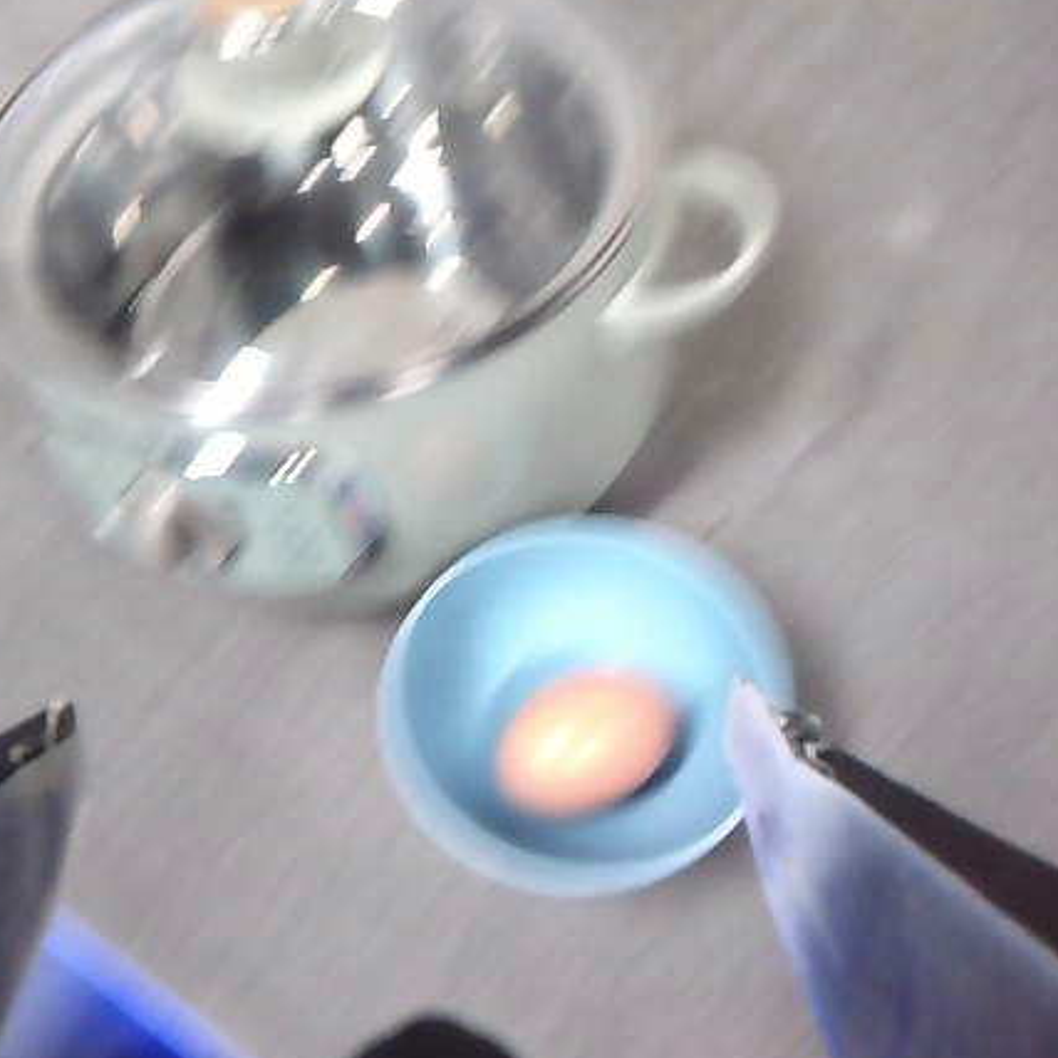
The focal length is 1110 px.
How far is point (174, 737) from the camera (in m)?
0.42
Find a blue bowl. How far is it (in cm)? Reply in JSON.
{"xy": [558, 595], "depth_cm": 39.0}
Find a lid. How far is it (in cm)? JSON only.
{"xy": [216, 196], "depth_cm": 44.5}
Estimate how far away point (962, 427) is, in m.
0.44
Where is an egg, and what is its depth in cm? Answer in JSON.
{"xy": [590, 732], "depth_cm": 34.9}
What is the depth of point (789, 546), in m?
0.42
